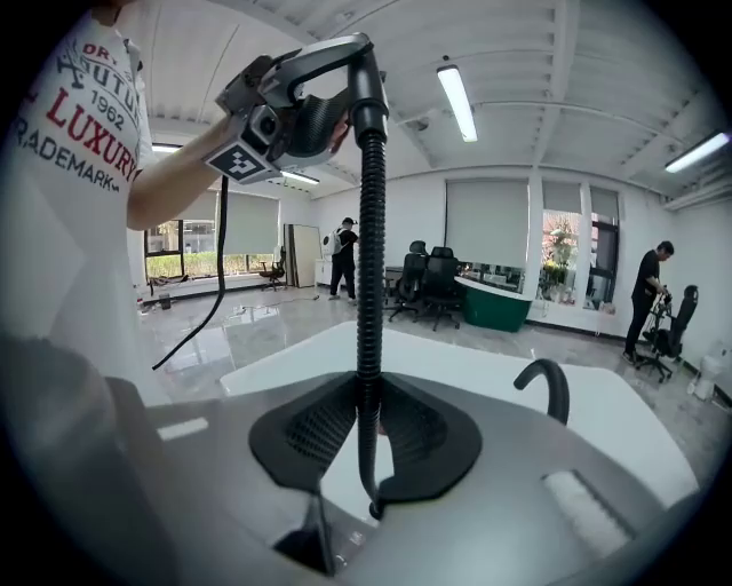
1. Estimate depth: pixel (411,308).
2758 millimeters
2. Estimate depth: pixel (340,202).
4335 millimeters
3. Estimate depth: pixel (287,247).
4477 millimeters
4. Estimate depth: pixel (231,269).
3827 millimeters
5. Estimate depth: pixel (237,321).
2142 millimeters
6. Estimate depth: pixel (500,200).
2439 millimeters
